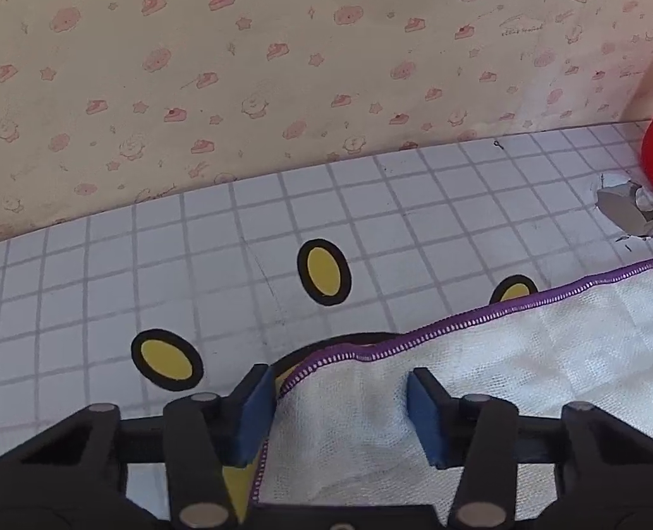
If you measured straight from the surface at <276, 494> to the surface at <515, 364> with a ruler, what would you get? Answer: approximately 101 mm
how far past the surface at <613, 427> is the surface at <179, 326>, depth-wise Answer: approximately 103 mm
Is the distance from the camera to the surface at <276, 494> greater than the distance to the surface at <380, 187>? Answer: no
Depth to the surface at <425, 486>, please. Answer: approximately 140 mm
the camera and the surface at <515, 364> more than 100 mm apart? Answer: yes
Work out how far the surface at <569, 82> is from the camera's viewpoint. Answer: approximately 228 mm
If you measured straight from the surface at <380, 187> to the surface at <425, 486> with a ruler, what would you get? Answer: approximately 139 mm
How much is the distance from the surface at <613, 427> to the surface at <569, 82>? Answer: approximately 219 mm
